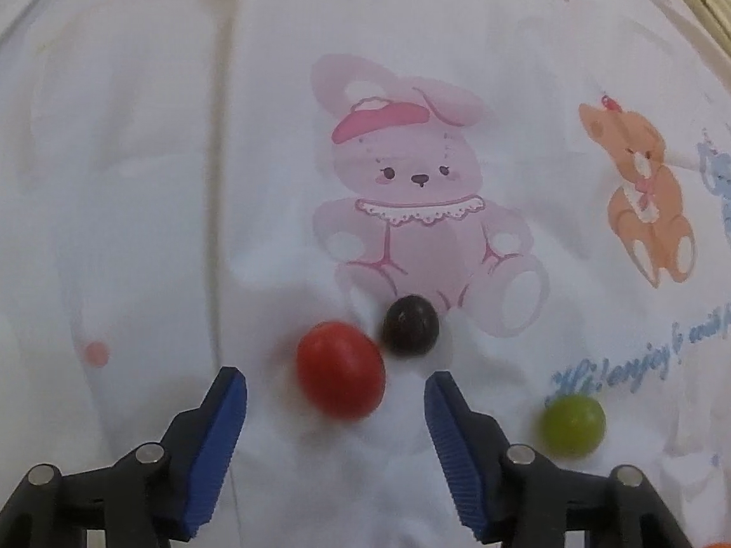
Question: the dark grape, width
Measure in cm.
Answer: 2.4 cm.

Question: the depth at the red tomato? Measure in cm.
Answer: 13.1 cm.

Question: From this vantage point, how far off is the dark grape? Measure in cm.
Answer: 15.5 cm.

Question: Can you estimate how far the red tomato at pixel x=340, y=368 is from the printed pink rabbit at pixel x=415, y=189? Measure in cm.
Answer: 9.3 cm.

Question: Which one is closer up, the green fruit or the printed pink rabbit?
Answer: The green fruit.

